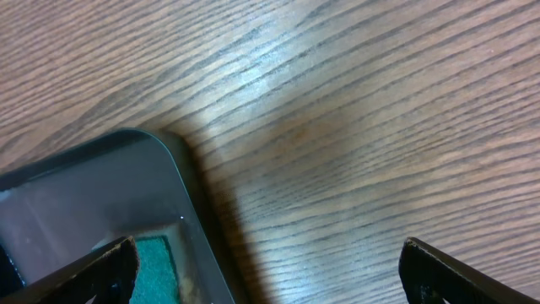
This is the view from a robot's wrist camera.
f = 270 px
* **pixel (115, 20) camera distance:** 18 centimetres
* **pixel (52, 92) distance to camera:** 19 centimetres
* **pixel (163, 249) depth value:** 19 centimetres
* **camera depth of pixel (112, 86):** 19 centimetres
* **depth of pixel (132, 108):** 19 centimetres
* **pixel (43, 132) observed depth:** 20 centimetres
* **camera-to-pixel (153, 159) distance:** 19 centimetres
